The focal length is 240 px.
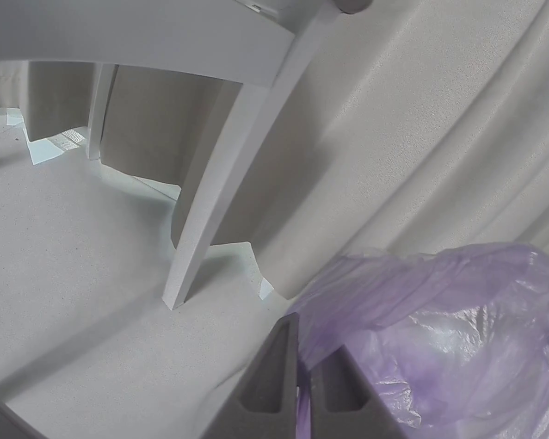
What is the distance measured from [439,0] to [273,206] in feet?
1.332

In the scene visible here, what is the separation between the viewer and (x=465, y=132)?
0.264 meters

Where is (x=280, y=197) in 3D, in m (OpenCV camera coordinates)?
(0.011, -0.038, 0.411)

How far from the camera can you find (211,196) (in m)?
0.204

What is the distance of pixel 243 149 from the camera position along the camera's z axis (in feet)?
0.565

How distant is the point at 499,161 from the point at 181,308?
51.6 cm

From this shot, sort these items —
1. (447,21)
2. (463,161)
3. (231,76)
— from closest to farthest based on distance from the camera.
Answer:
(231,76), (447,21), (463,161)

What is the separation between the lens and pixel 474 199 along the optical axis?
0.269m

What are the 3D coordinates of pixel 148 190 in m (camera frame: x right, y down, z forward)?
(-0.274, -0.057, 0.486)

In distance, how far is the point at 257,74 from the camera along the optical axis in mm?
128

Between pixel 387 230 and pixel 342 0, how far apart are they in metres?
0.352

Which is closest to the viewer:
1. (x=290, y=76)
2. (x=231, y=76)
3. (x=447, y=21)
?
(x=231, y=76)

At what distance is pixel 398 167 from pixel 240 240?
12.87 inches

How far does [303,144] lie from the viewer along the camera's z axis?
0.351 metres

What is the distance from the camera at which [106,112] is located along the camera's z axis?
0.379 metres

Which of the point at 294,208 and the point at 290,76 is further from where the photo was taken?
the point at 294,208

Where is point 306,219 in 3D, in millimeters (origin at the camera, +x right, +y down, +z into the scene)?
(51, 1, 381)

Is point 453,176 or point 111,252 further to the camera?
point 111,252

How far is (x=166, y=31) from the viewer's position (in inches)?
2.78

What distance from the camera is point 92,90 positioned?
0.374 m

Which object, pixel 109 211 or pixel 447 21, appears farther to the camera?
pixel 109 211

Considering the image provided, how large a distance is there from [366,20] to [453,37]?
109 millimetres

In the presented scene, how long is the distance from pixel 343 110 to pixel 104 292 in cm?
43.9
